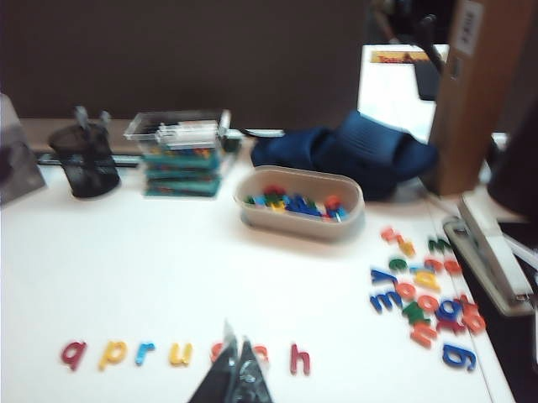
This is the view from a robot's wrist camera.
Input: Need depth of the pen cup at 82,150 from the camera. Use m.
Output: 0.616 metres.
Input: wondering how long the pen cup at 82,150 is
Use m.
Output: 0.128 metres.
